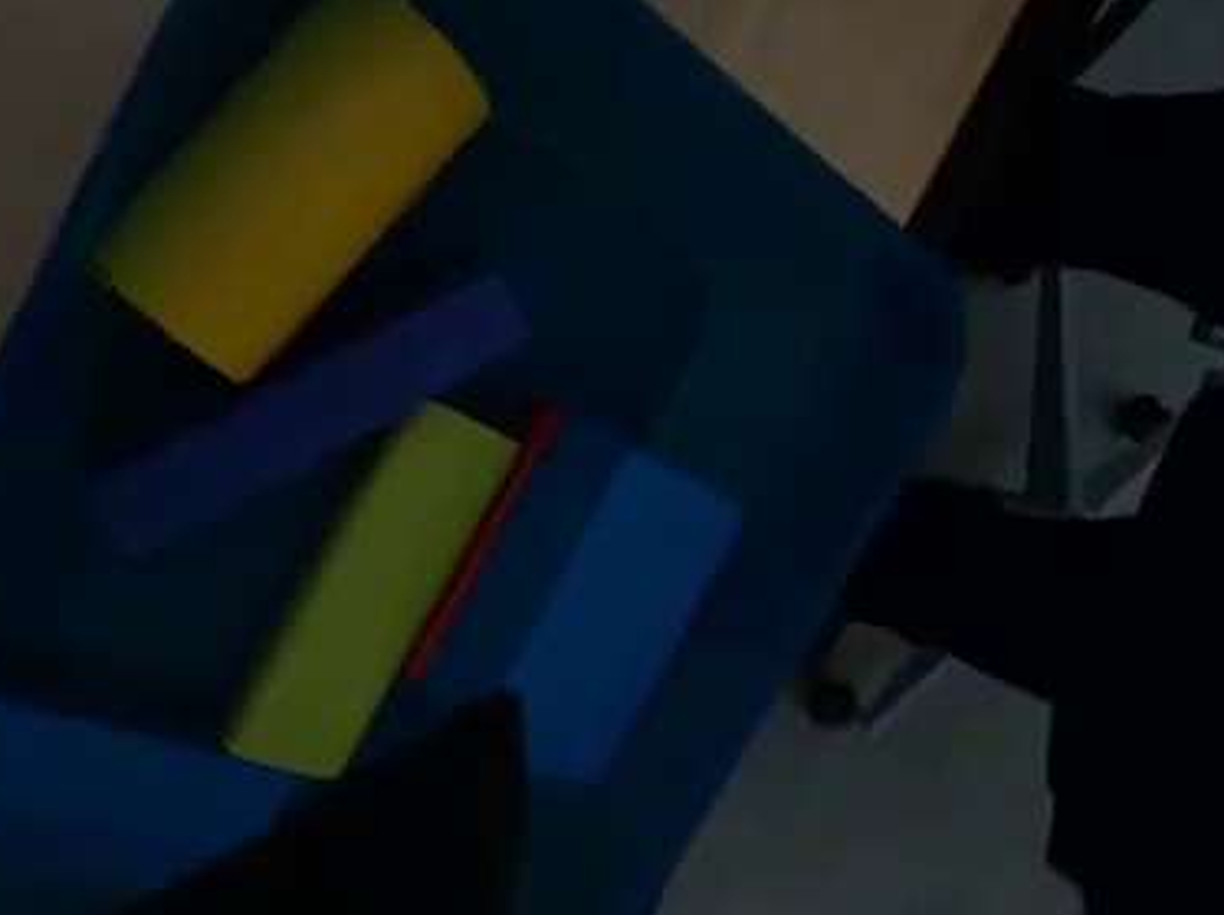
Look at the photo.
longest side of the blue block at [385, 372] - 71 mm
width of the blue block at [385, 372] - 14 mm
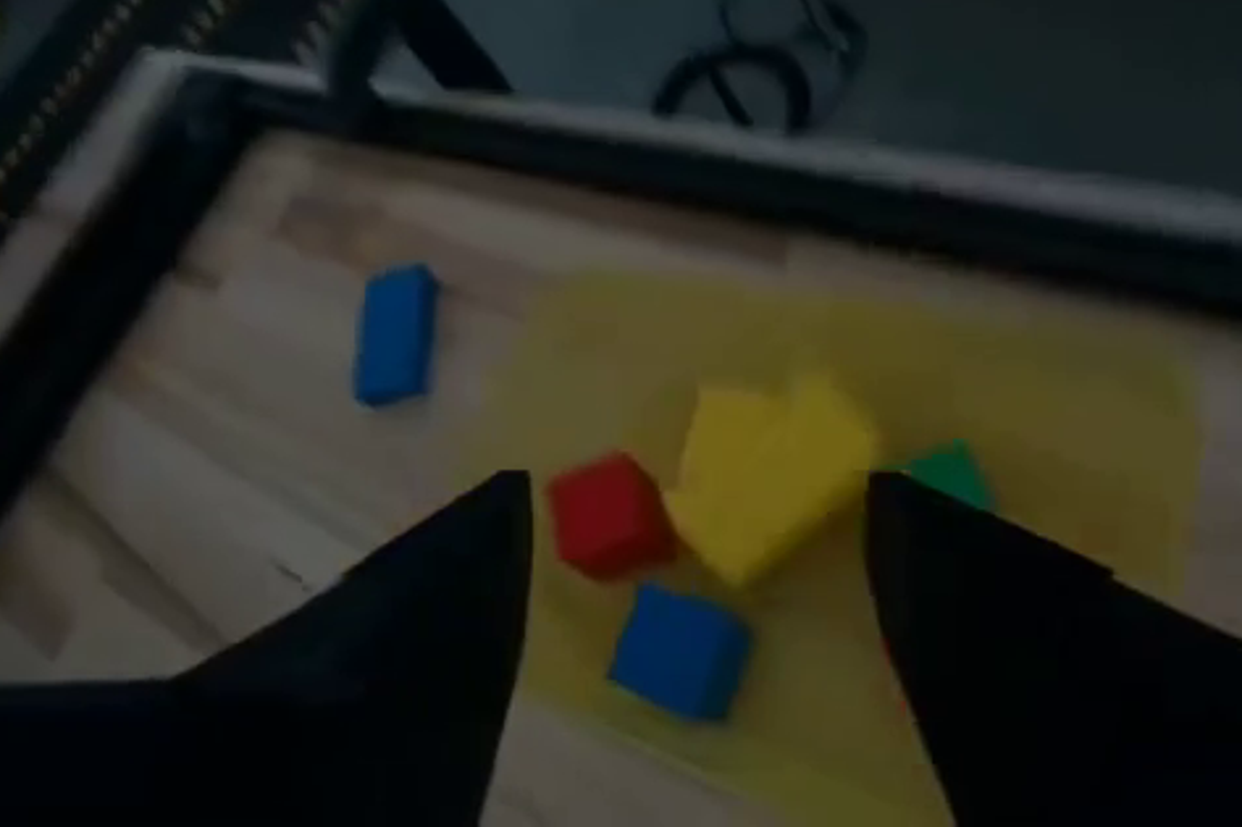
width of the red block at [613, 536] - 36 mm
